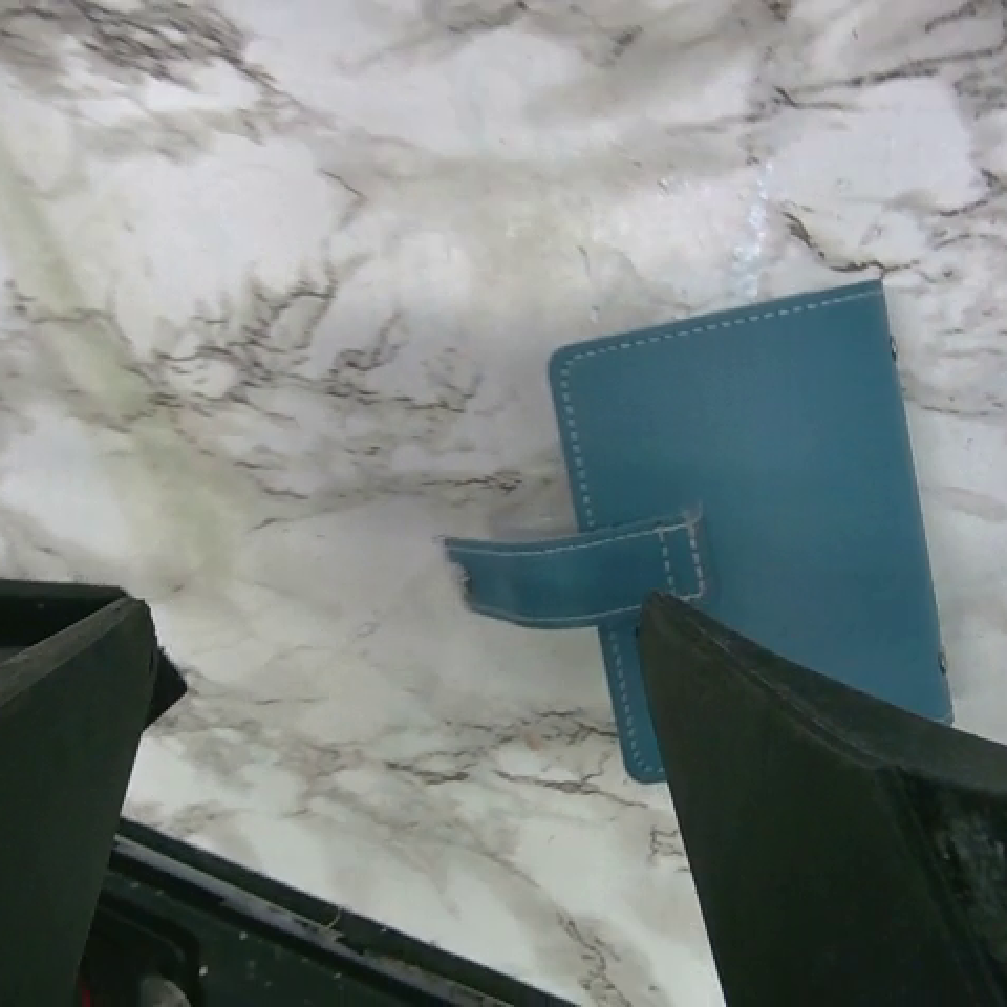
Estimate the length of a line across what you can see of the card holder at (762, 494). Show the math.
Physical size ≈ 10.9 cm
Opposite edges: (465, 593), (919, 499)
Apparent size = √((919 - 465)² + (593 - 499)²) = 464 px
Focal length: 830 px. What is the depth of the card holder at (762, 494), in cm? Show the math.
Depth = focal length · physical size / apparent size = 830 · 10.9 / 464 = 19.5 cm
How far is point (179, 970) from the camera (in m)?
0.350
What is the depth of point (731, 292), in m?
0.205
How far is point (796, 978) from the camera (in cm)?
8.7
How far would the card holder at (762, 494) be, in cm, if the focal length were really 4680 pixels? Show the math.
Depth = focal length · physical size / apparent size = 4680 · 10.9 / 464 = 109.9 cm
